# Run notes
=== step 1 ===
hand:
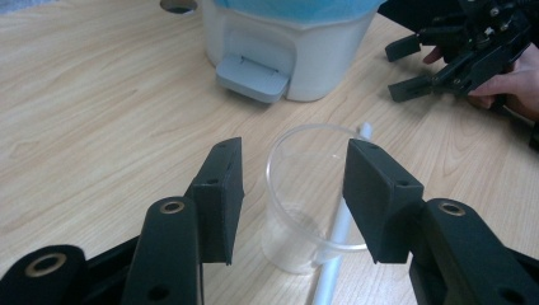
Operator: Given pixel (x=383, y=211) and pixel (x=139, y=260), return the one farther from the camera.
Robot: Pixel (x=383, y=211)
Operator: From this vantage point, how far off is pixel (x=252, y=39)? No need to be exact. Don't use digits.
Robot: Twenty-six centimetres
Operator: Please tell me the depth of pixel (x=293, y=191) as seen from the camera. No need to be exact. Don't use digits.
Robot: Twenty-three centimetres
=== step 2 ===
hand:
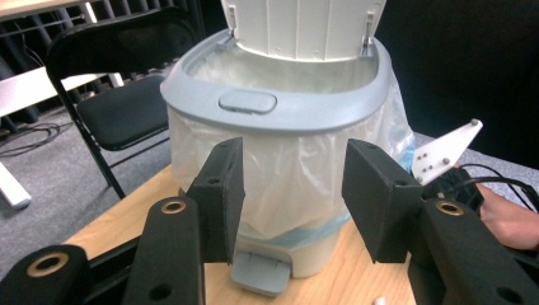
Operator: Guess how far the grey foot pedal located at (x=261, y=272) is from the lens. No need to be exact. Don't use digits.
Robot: Thirty-two centimetres
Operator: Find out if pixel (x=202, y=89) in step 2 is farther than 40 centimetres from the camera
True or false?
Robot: False
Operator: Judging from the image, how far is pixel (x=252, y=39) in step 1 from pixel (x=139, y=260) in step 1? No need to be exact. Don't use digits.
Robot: Twenty-four centimetres
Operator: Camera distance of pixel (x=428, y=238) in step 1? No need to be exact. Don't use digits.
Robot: Seven centimetres
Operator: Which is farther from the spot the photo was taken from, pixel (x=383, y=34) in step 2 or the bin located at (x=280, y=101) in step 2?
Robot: Pixel (x=383, y=34) in step 2
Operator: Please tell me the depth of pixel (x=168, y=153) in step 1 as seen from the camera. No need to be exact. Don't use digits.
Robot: Twenty-four centimetres
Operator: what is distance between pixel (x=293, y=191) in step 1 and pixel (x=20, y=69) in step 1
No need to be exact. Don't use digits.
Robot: Twenty-nine centimetres
